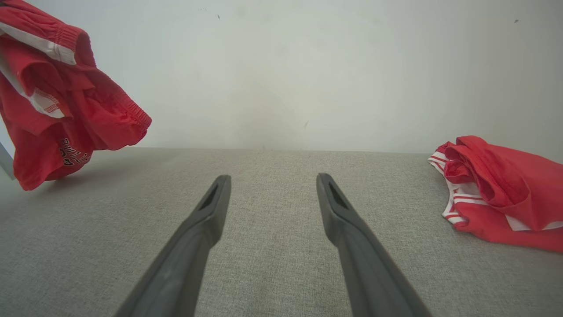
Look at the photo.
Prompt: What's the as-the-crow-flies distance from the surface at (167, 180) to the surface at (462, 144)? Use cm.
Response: 40.4 centimetres

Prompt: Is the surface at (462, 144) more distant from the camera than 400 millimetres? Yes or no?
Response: no

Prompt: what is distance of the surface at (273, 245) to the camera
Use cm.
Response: 20.2 centimetres

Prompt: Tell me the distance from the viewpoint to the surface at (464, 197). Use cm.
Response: 22.1 centimetres

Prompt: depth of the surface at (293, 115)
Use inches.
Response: 20.1 inches

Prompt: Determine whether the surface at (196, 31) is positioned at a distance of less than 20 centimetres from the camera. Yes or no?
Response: no

